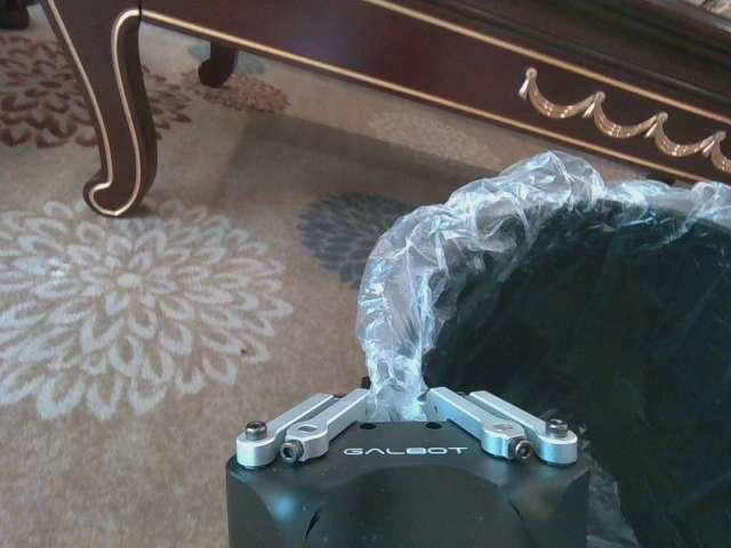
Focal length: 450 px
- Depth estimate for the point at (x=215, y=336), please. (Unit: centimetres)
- 59.8 cm
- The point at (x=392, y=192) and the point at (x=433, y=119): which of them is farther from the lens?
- the point at (x=433, y=119)
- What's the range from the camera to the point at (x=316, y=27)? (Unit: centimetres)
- 56.4 cm
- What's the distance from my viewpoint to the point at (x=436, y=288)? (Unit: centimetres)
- 18.6 cm
